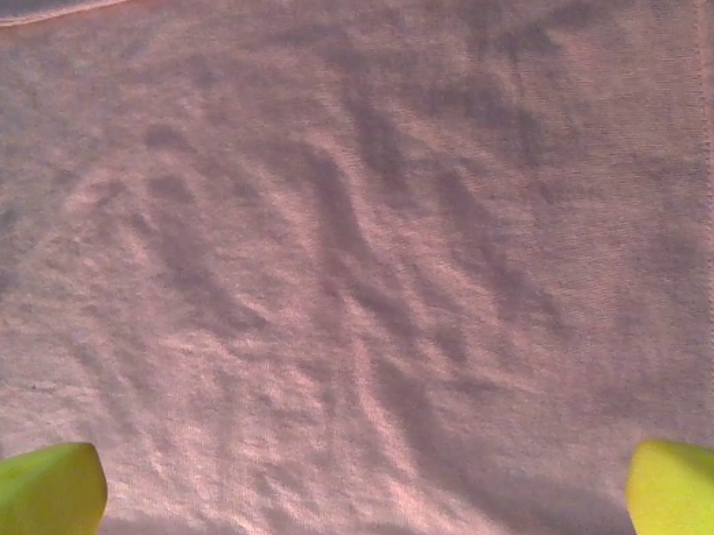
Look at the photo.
Tell me the distance from the camera to point column 4, row 74.

0.268m.

Tell me the distance from the camera to point column 298, row 257.

0.215m.

Tell me the distance from the camera to point column 660, row 60.

0.170m.

Tell me the distance from the camera to point column 295, row 311.

0.216m.

Tell me the distance from the camera to point column 542, row 270.

0.184m.

Tell me the distance from the camera to point column 559, row 41.

0.180m.

Please tell me the depth of point column 520, row 58 as seen from the camera.

0.185m.

